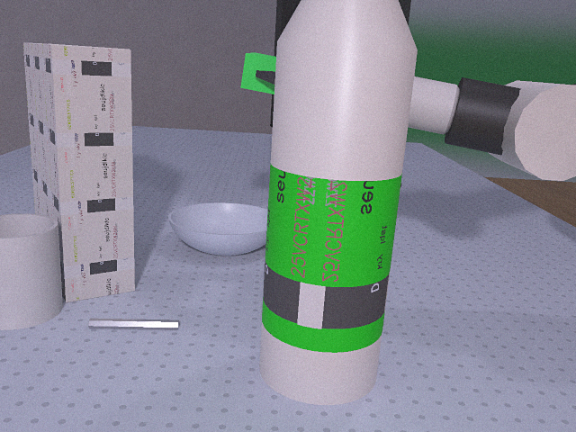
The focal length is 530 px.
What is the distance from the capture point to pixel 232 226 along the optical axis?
0.692m

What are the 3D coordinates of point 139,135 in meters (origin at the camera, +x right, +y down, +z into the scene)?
(-0.410, -0.222, 1.472)

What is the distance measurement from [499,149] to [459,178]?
75.4cm

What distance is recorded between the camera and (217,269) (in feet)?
1.900

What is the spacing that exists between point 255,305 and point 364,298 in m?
0.177

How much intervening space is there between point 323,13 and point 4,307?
33.0 centimetres

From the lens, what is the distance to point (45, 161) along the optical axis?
50.1 centimetres

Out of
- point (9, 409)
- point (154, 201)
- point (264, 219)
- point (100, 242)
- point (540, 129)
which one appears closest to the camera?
point (9, 409)

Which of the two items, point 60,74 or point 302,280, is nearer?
point 302,280

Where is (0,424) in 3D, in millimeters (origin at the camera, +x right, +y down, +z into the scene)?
(-173, 126, 322)

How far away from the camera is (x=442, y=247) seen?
2.306ft

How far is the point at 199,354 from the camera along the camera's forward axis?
413mm

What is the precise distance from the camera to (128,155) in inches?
18.68

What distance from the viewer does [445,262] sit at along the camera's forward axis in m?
0.647

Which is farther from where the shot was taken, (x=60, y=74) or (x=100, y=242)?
(x=100, y=242)

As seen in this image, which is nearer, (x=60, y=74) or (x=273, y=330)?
(x=273, y=330)

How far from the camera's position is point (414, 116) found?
1.462ft

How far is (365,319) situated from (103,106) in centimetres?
28.1

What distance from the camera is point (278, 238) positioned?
34.7 centimetres

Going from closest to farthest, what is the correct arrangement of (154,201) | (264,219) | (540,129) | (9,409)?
(9,409) → (540,129) → (264,219) → (154,201)

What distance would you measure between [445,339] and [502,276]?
7.56 inches

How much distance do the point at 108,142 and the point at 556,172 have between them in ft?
1.207

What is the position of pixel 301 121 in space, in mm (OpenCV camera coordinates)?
(8, -56, 317)
